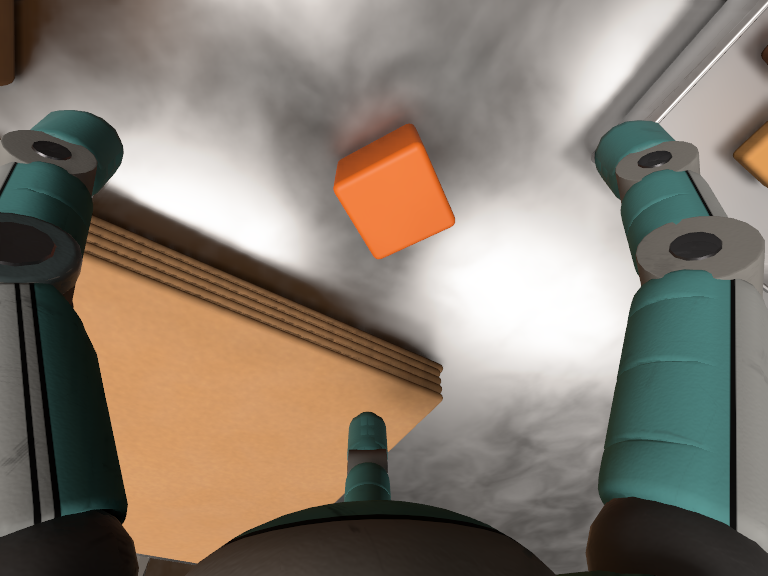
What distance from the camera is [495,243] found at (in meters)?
0.266

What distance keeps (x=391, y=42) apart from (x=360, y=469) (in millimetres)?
212

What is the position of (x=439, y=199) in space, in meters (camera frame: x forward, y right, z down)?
(0.198, 0.028, -0.045)

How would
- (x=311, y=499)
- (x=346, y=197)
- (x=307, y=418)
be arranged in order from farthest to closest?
(x=311, y=499)
(x=307, y=418)
(x=346, y=197)

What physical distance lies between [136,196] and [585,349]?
0.353 metres

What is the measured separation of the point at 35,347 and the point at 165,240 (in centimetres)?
21.2

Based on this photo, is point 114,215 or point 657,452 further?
point 114,215

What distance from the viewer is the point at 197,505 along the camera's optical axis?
0.374 meters

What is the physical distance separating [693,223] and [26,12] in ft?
0.922

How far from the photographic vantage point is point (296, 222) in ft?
0.821

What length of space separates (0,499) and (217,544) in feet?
1.551

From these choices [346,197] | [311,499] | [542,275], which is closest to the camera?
[346,197]

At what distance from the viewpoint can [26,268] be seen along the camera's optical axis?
74 millimetres

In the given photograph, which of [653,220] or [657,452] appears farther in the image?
[653,220]

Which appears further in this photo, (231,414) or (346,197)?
(231,414)

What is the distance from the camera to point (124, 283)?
22.5 centimetres

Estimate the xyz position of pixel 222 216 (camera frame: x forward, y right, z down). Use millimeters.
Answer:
(246, -103, -45)

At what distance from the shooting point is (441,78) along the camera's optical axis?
20.6 centimetres

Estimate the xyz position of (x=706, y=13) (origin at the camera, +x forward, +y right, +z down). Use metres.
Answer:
(0.194, 0.162, -0.138)

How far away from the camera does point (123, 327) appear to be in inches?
9.58

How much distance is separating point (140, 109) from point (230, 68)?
2.19 inches

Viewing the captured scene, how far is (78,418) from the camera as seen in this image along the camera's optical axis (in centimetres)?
6.1

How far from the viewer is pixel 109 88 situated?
0.202m
